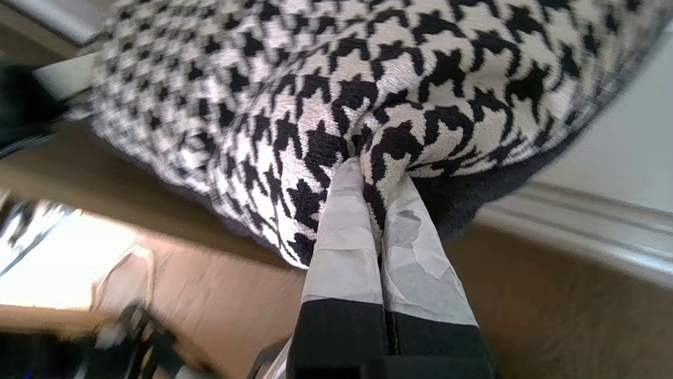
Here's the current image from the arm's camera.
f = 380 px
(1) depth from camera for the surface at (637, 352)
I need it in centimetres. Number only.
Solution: 60.5
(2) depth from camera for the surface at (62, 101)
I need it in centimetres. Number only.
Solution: 30.3
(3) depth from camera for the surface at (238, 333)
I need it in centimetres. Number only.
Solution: 114.4
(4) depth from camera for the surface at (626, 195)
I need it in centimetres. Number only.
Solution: 59.1
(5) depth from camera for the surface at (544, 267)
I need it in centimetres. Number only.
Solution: 71.3
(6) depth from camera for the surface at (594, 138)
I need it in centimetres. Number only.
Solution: 55.8
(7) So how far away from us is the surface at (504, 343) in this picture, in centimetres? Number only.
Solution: 71.5
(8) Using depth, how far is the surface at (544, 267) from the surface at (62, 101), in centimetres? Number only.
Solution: 77.5
